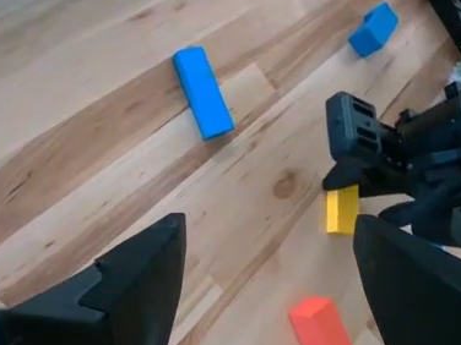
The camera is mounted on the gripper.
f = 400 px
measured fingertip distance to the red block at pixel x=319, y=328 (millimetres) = 242
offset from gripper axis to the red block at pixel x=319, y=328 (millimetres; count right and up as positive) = 52, -176
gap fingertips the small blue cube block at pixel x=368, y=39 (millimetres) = 393
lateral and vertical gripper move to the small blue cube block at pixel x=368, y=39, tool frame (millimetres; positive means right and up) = 130, 37
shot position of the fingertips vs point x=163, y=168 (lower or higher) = lower
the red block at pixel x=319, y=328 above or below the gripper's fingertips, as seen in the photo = below
